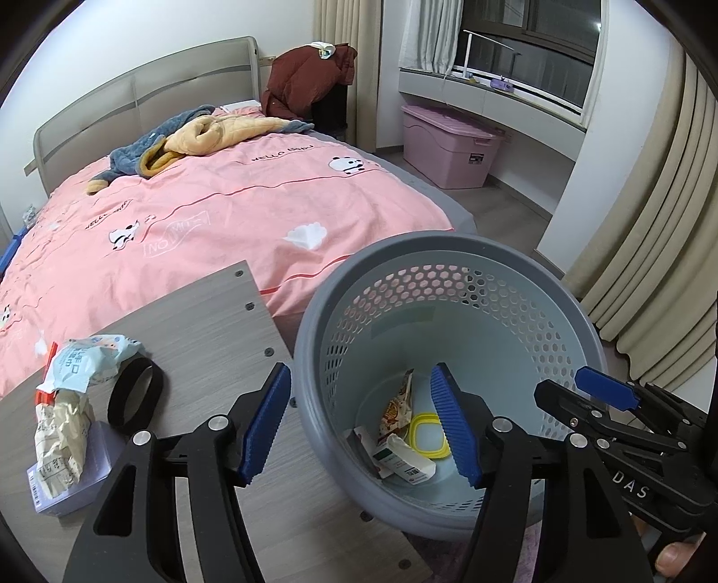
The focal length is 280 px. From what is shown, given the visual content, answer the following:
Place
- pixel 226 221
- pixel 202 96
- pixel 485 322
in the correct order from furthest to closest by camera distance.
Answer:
pixel 202 96 > pixel 226 221 > pixel 485 322

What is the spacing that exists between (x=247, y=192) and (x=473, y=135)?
1501mm

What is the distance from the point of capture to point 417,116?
4.981 feet

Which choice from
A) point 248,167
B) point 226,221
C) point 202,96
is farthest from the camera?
point 202,96

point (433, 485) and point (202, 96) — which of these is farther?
point (202, 96)

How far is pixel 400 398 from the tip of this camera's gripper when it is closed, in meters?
0.291

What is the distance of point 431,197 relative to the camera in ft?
2.070

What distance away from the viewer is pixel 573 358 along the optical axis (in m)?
0.204

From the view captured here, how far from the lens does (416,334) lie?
359mm

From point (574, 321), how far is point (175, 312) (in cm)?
38.0

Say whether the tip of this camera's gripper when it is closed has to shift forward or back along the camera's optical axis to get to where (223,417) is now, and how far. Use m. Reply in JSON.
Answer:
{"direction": "back", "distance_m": 0.055}

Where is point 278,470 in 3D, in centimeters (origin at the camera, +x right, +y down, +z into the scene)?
(-5.2, 10.4, 14.8)

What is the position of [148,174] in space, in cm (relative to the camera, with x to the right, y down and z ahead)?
(-70.2, -43.8, 63.6)

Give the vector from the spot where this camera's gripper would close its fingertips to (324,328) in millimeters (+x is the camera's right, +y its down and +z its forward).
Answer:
(-26, -19, 71)

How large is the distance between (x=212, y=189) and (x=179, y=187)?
111 millimetres

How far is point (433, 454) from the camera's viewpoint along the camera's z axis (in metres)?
0.355

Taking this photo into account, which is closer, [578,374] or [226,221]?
[578,374]

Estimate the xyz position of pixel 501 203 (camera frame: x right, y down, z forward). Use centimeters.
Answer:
(97.6, -71.1, 163.2)

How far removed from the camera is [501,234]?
1.383m

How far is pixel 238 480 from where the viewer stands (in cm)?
6.0

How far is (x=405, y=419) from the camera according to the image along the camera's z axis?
0.374m

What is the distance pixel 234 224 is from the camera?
400 mm

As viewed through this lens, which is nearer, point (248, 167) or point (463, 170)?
point (248, 167)

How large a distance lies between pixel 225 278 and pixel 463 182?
1.833 m

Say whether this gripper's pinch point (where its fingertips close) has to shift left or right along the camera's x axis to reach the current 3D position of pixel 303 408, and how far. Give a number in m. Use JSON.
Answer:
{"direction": "left", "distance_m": 0.034}

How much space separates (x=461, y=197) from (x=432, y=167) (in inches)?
11.60

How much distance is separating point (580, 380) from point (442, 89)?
1.938m
